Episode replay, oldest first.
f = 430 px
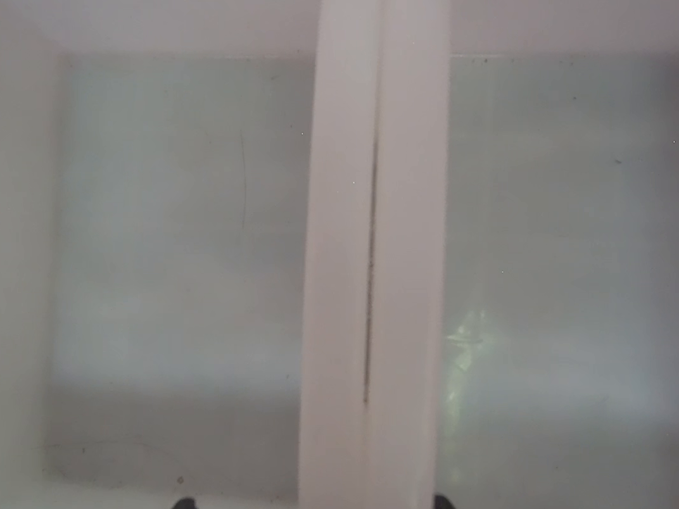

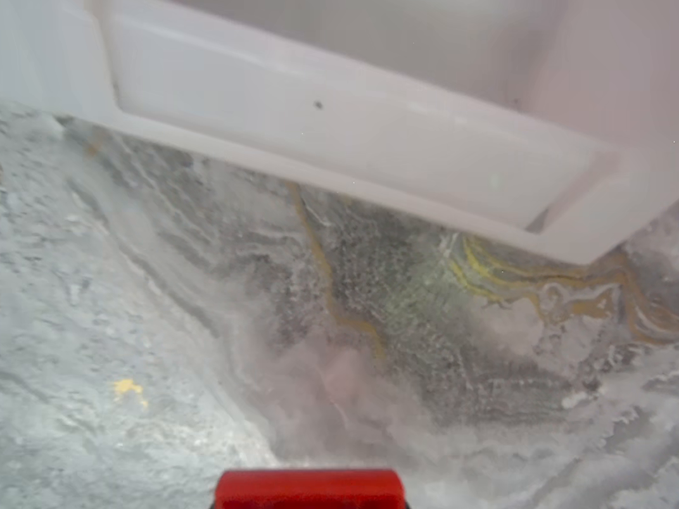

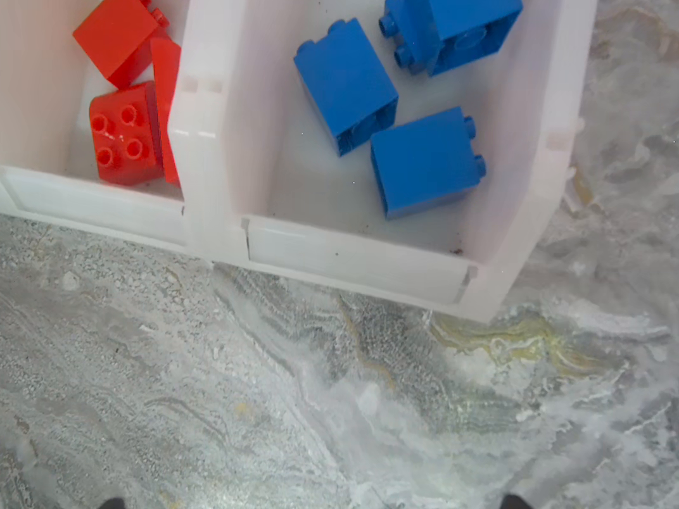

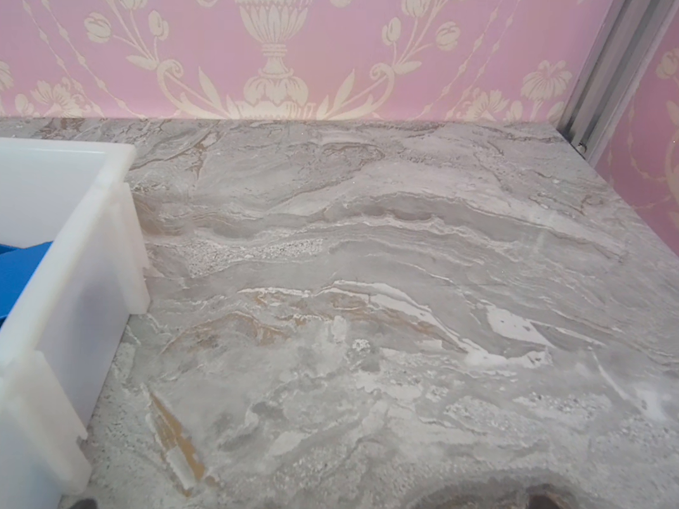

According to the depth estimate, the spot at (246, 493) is 6.6 inches from the camera.
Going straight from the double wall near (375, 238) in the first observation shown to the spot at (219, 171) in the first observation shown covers 3.9 inches.
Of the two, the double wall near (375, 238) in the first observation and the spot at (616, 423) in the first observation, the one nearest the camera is the double wall near (375, 238) in the first observation.
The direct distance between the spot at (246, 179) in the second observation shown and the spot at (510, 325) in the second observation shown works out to 3.5 inches.
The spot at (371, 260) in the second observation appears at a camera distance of 5.0 inches.
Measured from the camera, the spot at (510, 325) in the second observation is 5.2 inches away.
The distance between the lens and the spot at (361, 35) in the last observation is 16.2 inches.
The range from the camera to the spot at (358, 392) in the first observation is 2.7 inches.
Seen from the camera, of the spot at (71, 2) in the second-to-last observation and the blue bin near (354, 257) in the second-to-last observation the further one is the spot at (71, 2) in the second-to-last observation.
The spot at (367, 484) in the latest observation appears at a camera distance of 7.0 inches.
